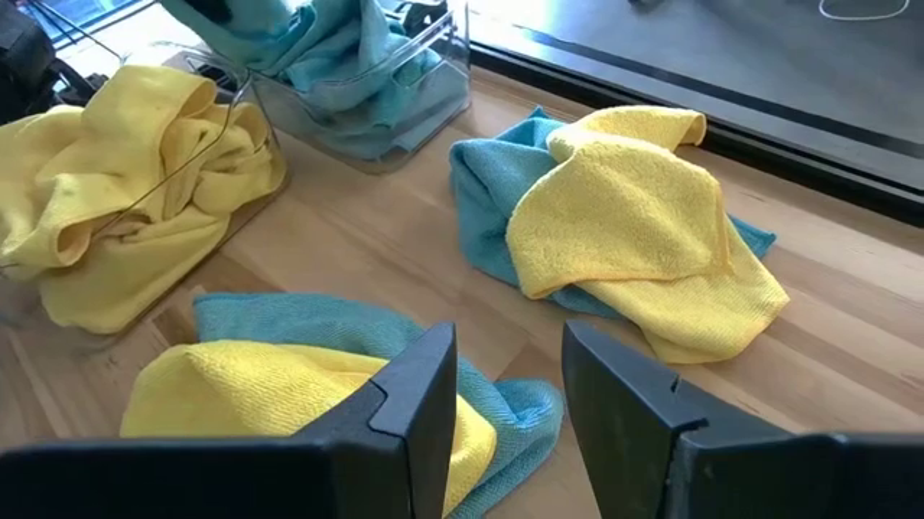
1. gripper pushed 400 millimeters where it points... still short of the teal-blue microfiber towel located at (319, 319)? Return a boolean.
false
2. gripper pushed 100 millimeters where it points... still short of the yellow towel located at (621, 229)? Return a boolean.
true
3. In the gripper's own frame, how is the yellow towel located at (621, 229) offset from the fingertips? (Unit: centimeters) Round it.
right: 9 / down: 3 / forward: 19
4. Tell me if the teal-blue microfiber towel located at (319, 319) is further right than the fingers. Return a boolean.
false
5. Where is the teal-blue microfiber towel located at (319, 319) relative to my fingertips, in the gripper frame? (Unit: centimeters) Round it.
left: 12 / down: 10 / forward: 19
